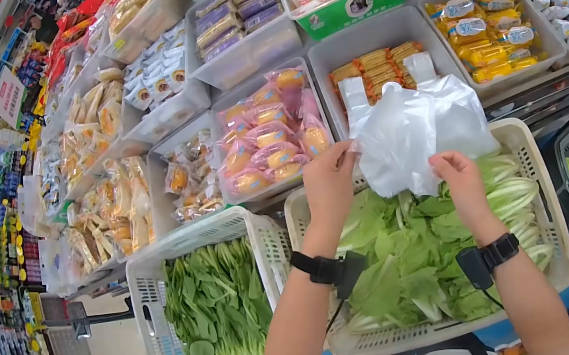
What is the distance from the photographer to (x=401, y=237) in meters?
0.60

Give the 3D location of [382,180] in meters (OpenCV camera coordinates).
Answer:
(0.207, 0.006, 0.597)

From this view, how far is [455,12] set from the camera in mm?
529

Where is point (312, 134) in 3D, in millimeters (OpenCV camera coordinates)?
(62, -94, 635)

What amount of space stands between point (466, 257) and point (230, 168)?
1.844ft

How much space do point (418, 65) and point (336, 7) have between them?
0.30m

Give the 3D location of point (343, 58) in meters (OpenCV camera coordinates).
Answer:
(0.151, -0.331, 0.752)

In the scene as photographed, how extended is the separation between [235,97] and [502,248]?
72.6 centimetres

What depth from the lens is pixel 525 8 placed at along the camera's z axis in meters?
0.46

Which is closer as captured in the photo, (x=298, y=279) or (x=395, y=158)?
(x=298, y=279)

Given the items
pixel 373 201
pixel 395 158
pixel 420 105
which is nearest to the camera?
pixel 395 158

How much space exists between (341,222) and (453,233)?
0.32 metres

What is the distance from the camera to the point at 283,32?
0.69m

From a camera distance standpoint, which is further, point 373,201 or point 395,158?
point 373,201

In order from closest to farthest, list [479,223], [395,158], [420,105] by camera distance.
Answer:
[479,223] → [395,158] → [420,105]

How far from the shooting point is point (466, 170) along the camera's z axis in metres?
0.38

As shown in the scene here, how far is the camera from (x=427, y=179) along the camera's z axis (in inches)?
17.62

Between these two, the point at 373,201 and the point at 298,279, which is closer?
the point at 298,279

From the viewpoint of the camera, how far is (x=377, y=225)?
0.66 m

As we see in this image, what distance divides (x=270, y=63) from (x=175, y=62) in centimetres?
26.8

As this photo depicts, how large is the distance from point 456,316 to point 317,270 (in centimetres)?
41.1

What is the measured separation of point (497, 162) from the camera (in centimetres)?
56.0

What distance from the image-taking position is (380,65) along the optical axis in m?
0.71
